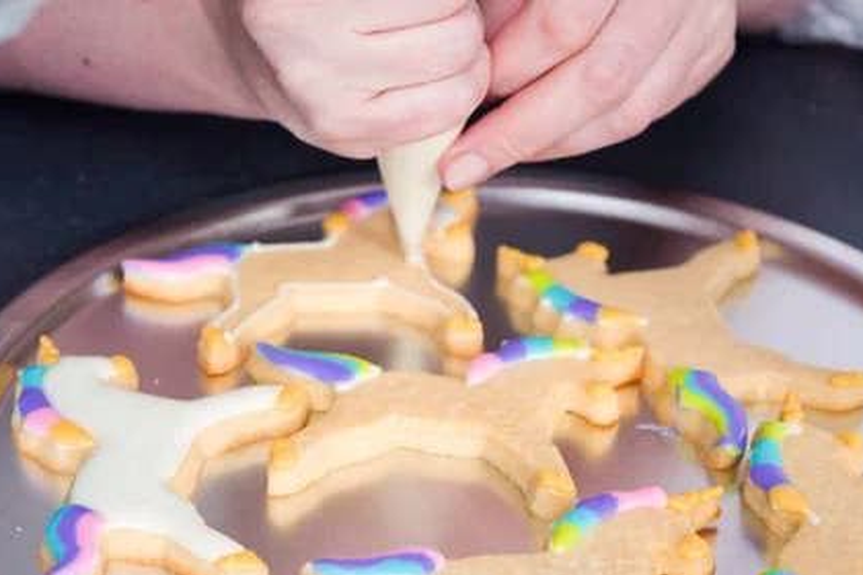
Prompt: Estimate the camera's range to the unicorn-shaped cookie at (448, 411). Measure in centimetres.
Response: I'd estimate 61.5 cm.

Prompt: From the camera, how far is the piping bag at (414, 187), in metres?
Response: Maybe 0.667 m.

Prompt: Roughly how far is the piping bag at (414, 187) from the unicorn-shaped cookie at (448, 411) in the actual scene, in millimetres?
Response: Looks like 82 mm.

